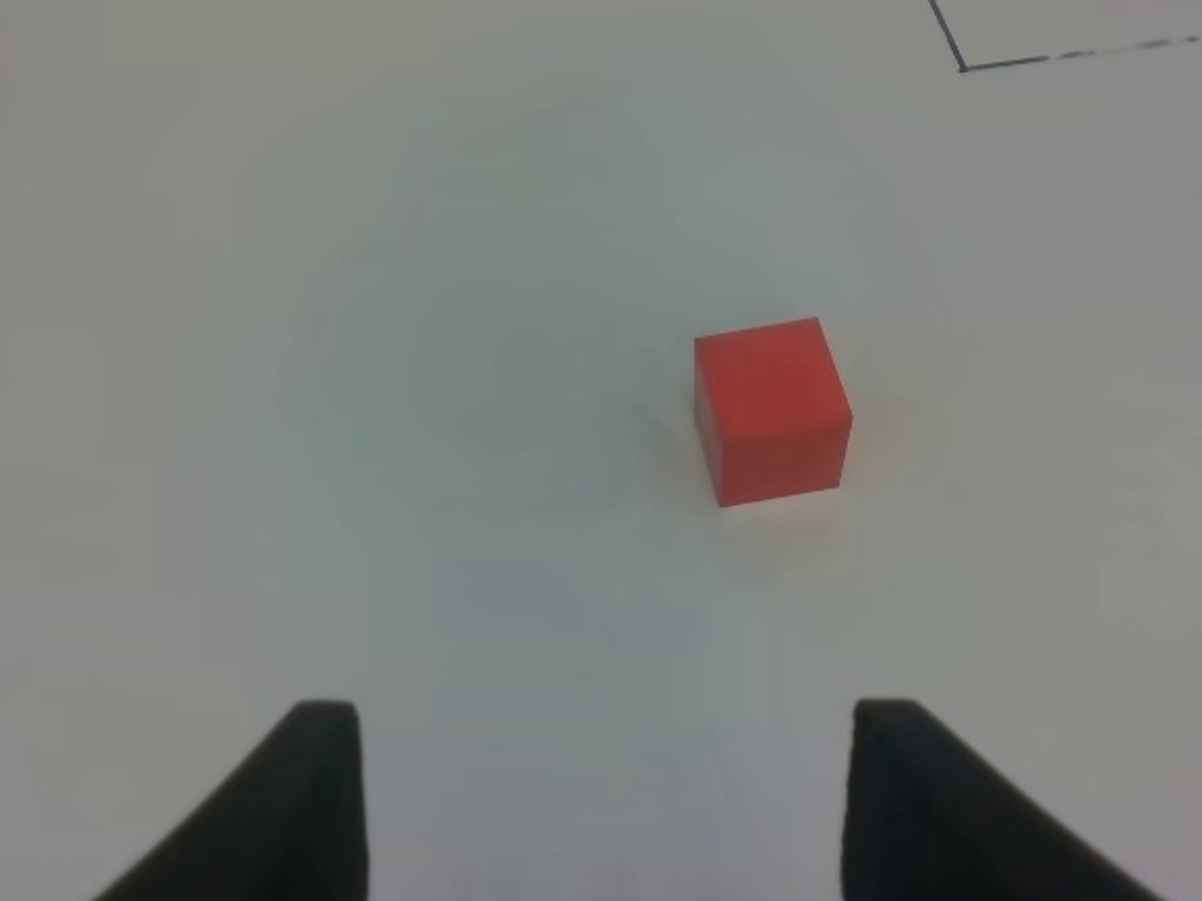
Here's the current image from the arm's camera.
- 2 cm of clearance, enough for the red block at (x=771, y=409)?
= No
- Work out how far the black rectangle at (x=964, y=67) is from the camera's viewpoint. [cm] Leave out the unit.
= 50.9
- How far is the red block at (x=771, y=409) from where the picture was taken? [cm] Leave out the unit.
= 36.3
